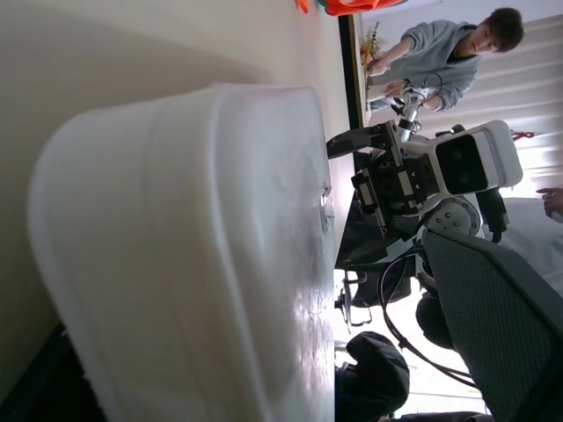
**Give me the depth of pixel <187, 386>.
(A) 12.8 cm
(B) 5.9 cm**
(B)

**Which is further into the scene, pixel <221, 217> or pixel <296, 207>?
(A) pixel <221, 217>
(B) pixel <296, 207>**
(B)

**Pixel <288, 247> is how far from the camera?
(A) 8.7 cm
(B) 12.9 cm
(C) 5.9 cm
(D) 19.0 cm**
(A)

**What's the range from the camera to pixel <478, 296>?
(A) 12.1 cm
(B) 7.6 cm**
(B)

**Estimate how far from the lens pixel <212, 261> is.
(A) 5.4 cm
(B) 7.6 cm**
(A)

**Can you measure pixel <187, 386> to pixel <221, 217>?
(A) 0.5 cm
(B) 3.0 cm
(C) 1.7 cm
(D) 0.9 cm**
(B)

